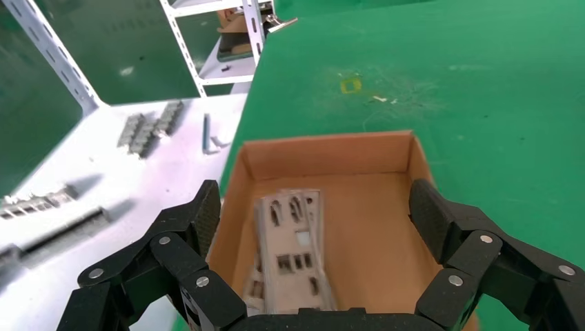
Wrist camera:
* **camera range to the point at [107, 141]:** 25.3 inches
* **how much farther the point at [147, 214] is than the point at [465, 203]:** 8.0 inches
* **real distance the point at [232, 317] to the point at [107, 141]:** 27.4 inches
